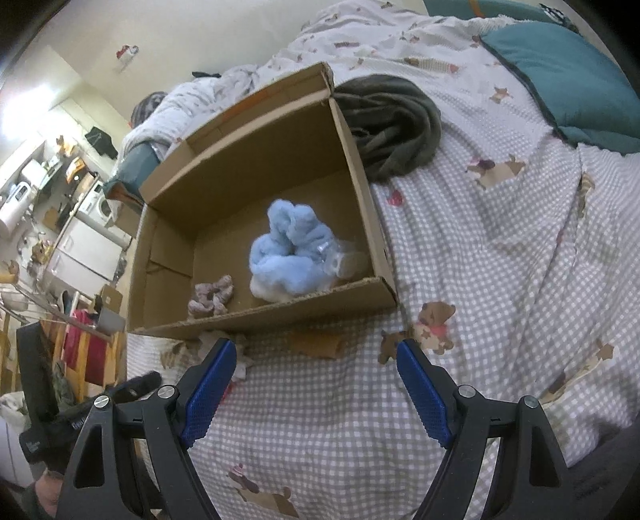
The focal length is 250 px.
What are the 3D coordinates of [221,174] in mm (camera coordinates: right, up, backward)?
(-116, 123, -258)

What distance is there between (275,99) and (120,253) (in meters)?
2.864

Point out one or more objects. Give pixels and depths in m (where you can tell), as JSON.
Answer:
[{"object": "dark grey garment", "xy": [392, 124], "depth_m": 0.250}, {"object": "grey-pink scrunchie", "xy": [212, 298], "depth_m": 0.291}, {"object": "teal pillow", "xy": [568, 76]}, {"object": "open cardboard box", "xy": [360, 168]}]

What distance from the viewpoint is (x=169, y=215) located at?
307 millimetres

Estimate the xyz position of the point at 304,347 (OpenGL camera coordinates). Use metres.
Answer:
(-0.013, -0.063, -0.218)

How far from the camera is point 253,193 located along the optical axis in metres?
0.302

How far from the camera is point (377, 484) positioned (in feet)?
0.397

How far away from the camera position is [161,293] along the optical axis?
28.0 cm

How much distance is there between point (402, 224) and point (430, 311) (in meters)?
0.100

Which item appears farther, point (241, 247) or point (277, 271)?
point (241, 247)

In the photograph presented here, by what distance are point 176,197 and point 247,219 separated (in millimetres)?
106

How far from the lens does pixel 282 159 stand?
0.254 m

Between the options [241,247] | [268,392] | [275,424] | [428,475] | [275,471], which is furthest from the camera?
[241,247]

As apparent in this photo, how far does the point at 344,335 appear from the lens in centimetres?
21.1

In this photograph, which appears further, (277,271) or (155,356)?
(155,356)

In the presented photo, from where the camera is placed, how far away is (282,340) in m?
0.238

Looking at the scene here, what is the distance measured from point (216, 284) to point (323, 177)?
189mm

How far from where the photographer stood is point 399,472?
4.76 inches
